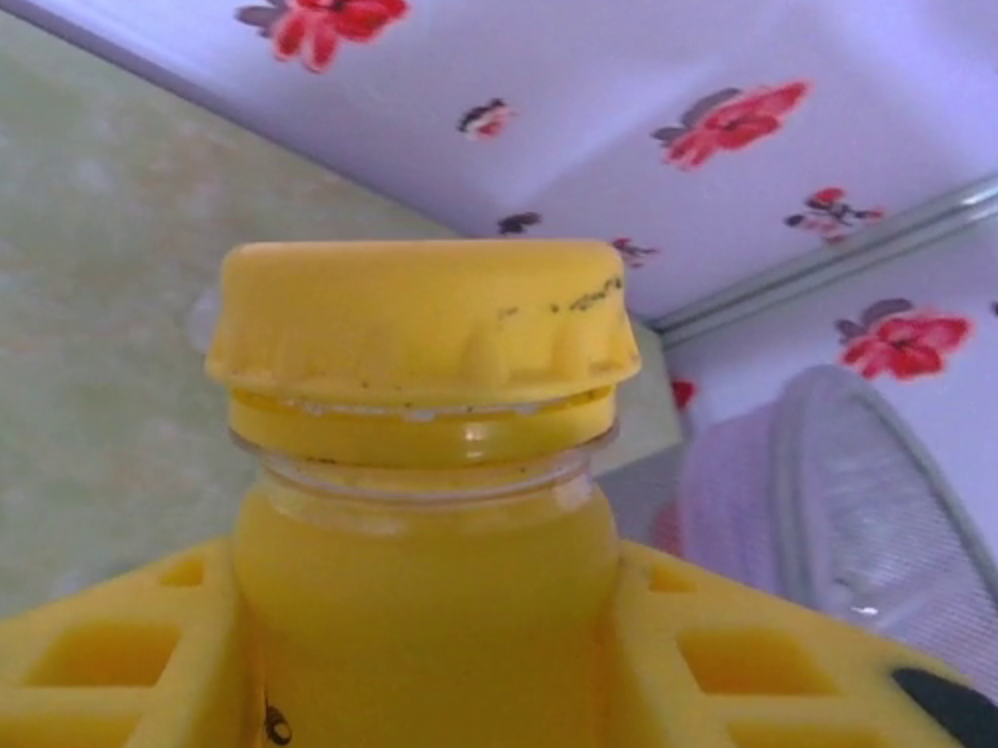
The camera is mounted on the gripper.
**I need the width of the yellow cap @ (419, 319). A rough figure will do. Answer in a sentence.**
For the yellow cap @ (419, 319), the width is 2 cm.

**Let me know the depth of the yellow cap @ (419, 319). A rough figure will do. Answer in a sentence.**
The camera is separated from the yellow cap @ (419, 319) by 6 cm.

